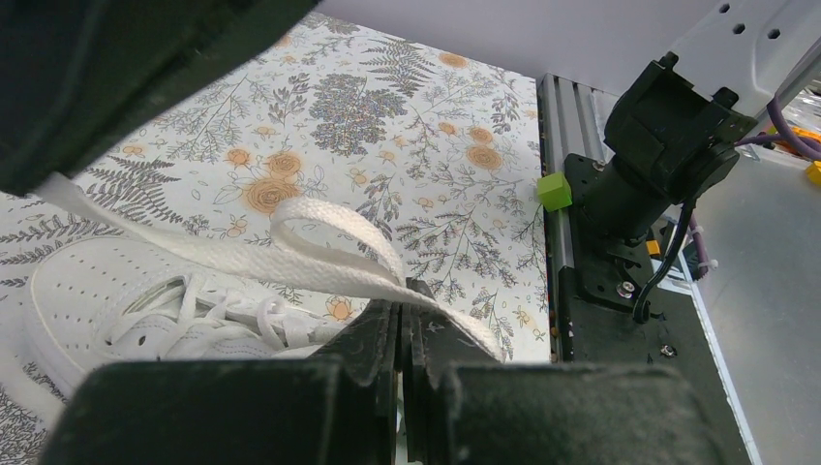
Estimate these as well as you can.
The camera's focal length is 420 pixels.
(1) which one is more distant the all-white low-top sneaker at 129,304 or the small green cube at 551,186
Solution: the small green cube
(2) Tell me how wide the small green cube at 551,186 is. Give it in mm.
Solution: I'd put it at 30 millimetres.
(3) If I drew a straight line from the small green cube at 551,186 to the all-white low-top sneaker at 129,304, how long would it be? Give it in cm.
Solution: Somewhere around 34.6 centimetres.
